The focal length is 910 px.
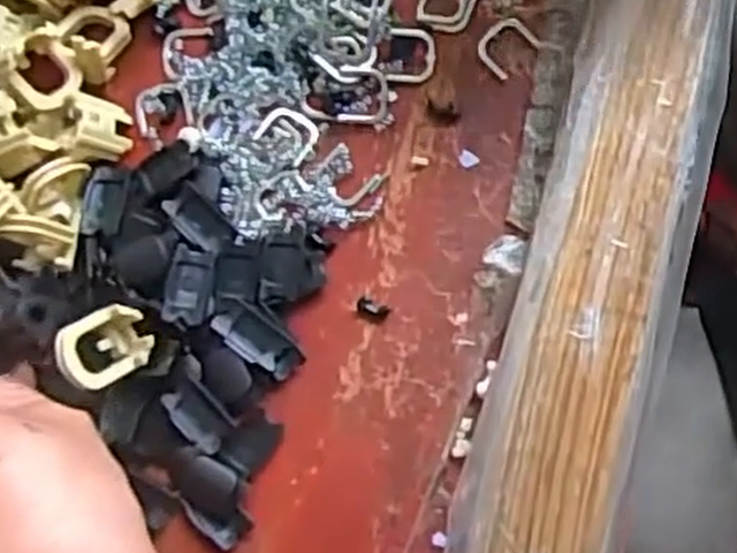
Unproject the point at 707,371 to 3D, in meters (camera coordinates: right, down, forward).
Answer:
(0.153, 0.044, 0.403)

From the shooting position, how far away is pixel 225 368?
30.4cm

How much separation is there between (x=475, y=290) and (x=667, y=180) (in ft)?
0.234

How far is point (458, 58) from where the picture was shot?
304 millimetres

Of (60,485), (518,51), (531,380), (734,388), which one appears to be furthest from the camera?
(734,388)

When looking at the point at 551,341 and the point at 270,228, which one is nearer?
the point at 551,341

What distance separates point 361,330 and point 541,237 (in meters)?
0.067

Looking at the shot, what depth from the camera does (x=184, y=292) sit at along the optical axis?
30.1 centimetres

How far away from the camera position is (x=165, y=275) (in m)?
0.304

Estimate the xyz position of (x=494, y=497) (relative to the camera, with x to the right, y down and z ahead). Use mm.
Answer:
(38, 65, 277)

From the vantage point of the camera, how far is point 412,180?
1.000ft

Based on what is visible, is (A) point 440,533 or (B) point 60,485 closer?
(B) point 60,485

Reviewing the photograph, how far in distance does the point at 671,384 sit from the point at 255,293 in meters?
0.205

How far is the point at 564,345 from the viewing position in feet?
0.898

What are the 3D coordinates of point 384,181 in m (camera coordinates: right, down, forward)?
(0.005, -0.032, 0.306)

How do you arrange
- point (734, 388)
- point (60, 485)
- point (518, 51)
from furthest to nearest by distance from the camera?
point (734, 388)
point (518, 51)
point (60, 485)

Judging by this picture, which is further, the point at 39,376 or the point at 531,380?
the point at 39,376

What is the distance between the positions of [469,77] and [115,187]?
12.3cm

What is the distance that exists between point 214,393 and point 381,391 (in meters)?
0.052

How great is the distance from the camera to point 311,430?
11.94 inches

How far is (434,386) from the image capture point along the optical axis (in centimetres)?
29.7

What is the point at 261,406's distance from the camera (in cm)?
30.4

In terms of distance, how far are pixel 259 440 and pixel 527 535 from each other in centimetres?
8.9
